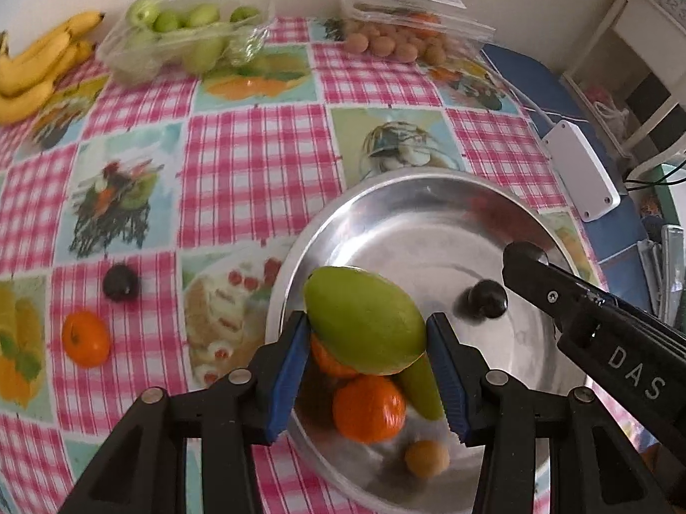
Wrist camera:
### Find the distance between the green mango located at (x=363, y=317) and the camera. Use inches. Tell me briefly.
Close to 4.0 in.

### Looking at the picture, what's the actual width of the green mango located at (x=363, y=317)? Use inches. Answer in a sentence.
That'd be about 1.4 in.

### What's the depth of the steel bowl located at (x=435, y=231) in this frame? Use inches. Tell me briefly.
Looks like 8.7 in.

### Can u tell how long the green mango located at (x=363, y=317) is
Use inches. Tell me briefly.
Looks like 2.0 in.

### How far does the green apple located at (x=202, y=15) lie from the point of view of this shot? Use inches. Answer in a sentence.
It's 9.3 in away.

